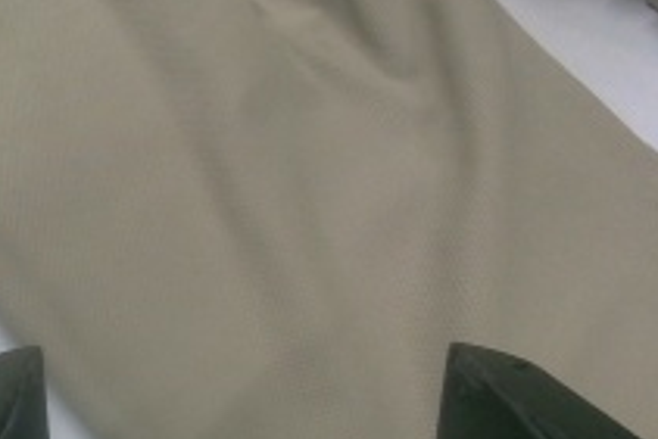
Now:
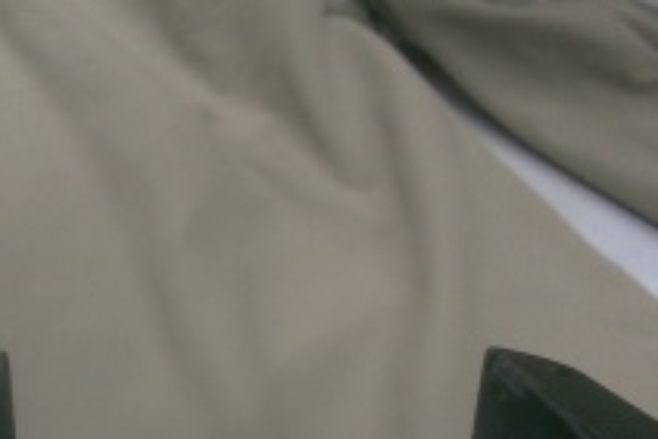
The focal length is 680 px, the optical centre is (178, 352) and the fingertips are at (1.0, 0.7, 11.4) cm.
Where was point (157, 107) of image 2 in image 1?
out of view
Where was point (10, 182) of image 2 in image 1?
[73, 74]
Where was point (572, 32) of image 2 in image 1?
out of view
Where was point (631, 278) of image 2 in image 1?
out of view
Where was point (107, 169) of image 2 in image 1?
[164, 61]
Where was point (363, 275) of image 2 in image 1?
[409, 157]
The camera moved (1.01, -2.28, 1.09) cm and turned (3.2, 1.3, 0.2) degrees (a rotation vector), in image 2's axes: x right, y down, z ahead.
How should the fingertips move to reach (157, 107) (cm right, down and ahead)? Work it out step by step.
Match in image 1: out of view, so can't triangulate
Estimated depth ≈ 20.1 cm
Right of the camera = (x − centre x) × depth ÷ focal length = (157 − 178) × 20.1 ÷ 680 = -0.6 cm
Down from the camera = (y − centre y) × depth ÷ focal length = (107 − 352) × 20.1 ÷ 680 = -7.2 cm
Offset = (right, down, depth) − fingertips = (-0.6, -7.2, 20.1) − (1.0, 0.7, 11.4) = (-1.6, -7.9, 8.7) cm
Between the fingers? no
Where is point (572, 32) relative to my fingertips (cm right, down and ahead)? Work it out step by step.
Match in image 1: out of view, so can't triangulate
Estimated depth ≈ 20.7 cm
Right of the camera ≈ 12.1 cm
Down from the camera ≈ -9.9 cm
Offset = (right, down, depth) − fingertips = (12.1, -9.9, 20.7) − (1.0, 0.7, 11.4) = (11.1, -10.6, 9.3) cm
Between the fingers? no
